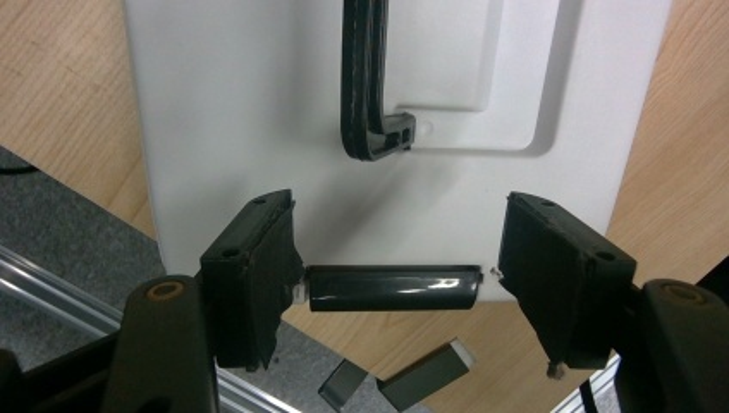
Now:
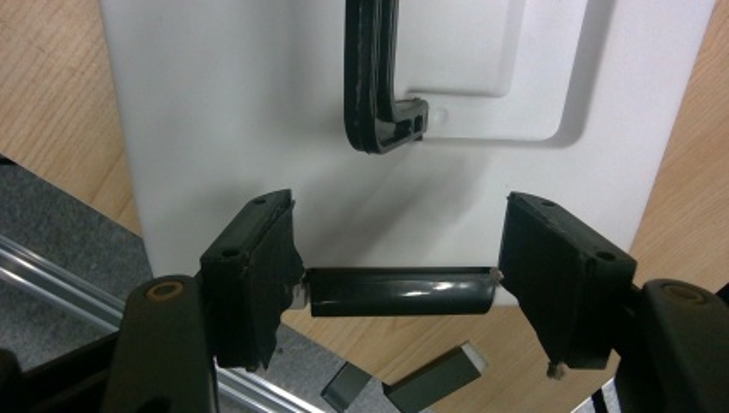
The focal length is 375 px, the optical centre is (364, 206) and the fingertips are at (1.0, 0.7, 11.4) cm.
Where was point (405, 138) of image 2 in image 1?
[394, 148]
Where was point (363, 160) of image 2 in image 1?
[357, 167]
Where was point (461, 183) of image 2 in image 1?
[447, 188]
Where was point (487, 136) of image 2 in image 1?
[469, 147]
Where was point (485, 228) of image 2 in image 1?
[466, 229]
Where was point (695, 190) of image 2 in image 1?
[662, 195]
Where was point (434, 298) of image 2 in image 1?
[425, 295]
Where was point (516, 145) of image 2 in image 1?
[495, 154]
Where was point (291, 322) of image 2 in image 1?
[291, 319]
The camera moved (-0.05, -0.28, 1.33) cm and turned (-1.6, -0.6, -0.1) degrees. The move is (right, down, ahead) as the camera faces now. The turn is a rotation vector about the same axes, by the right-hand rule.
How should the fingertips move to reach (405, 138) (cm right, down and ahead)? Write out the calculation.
In image 1: (394, 148)
Lens distortion: small
Without the rotation = (394, 148) rotated by (1.6, 0.6, 0.1) degrees = (398, 137)
Shift in x = 398 - 405 = -7 px, too small to triangulate
Depth by eye ≈ 9.7 cm
Right of the camera = (x - centre x) × depth / focal length = (405 - 364) × 9.7 / 375 = 1.1 cm
Down from the camera = (y - centre y) × depth / focal length = (138 - 206) × 9.7 / 375 = -1.8 cm
Offset = (right, down, depth) - fingertips = (1.1, -1.8, 9.7) - (1.0, 0.7, 11.4) = (0.1, -2.5, -1.7) cm
If I closed now, would that point be between the fingertips? no
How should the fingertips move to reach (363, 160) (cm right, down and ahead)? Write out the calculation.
In image 1: (357, 167)
Lens distortion: small
Without the rotation = (357, 167) rotated by (1.6, 0.6, 0.1) degrees = (361, 156)
Shift in y = 156 - 160 = -4 px, too small to triangulate
Depth by eye ≈ 12.0 cm
Right of the camera = (x - centre x) × depth / focal length = (363 - 364) × 12.0 / 375 = 0.0 cm
Down from the camera = (y - centre y) × depth / focal length = (160 - 206) × 12.0 / 375 = -1.5 cm
Offset = (right, down, depth) - fingertips = (0.0, -1.5, 12.0) - (1.0, 0.7, 11.4) = (-1.0, -2.2, 0.6) cm
If I closed now, would that point be between the fingertips? no
